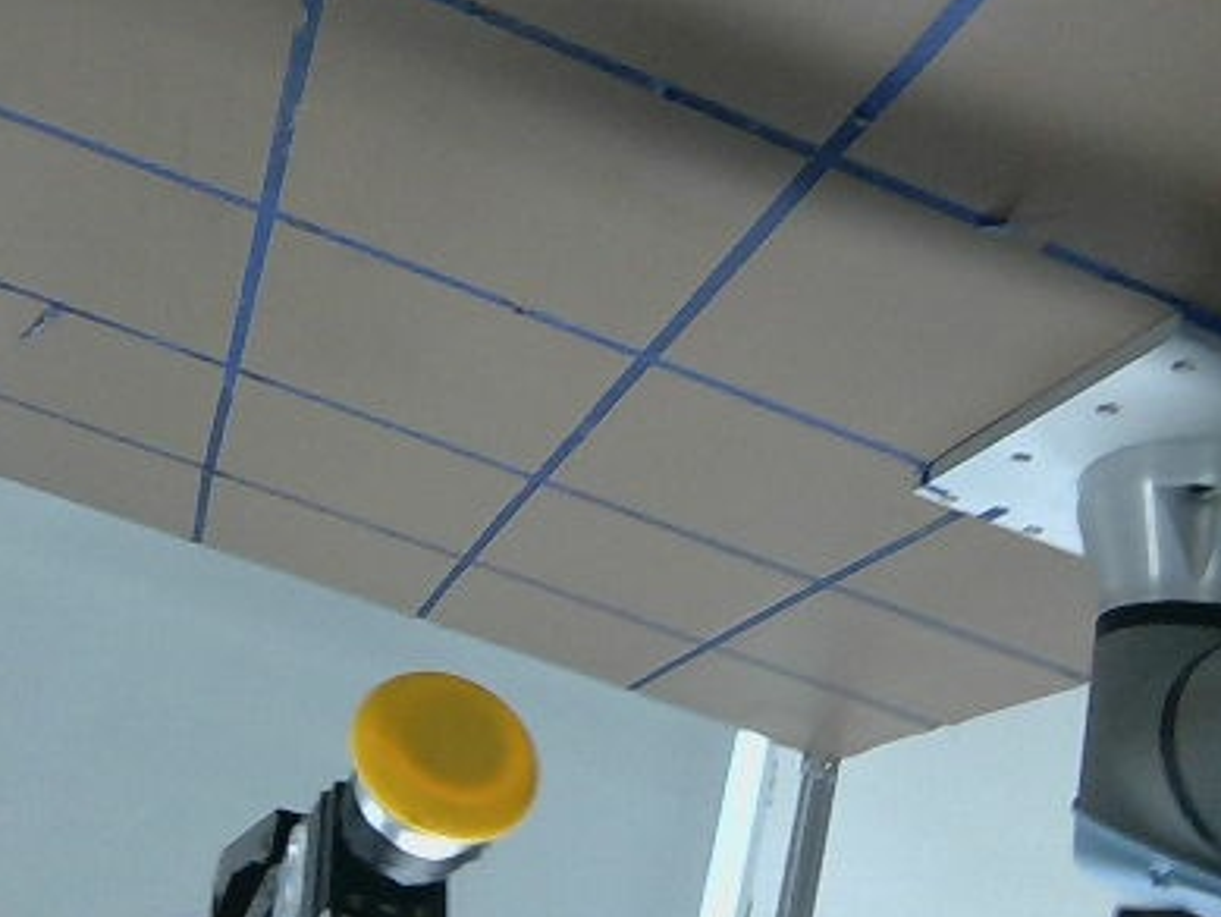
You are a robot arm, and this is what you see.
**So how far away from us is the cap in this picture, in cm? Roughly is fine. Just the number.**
33

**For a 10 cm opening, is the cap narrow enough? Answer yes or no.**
yes

